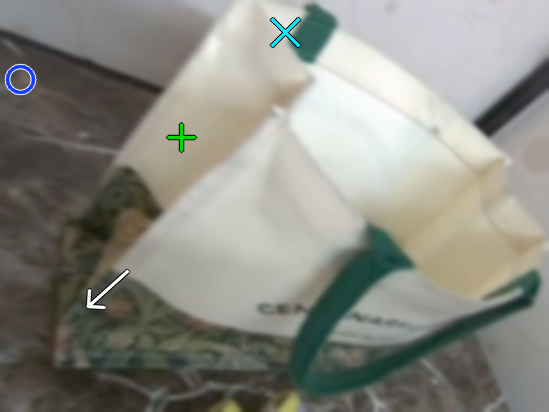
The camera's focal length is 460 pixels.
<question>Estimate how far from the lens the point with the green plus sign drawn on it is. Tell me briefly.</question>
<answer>314 millimetres.</answer>
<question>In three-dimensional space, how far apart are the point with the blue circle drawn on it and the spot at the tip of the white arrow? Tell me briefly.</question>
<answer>228 millimetres or so.</answer>
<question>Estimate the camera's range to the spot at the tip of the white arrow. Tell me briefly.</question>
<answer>Maybe 322 millimetres.</answer>
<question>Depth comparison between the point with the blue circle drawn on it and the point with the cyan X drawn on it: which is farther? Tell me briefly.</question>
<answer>The point with the blue circle drawn on it is the more distant one.</answer>
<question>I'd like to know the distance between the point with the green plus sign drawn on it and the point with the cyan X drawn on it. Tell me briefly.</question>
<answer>roughly 96 millimetres</answer>
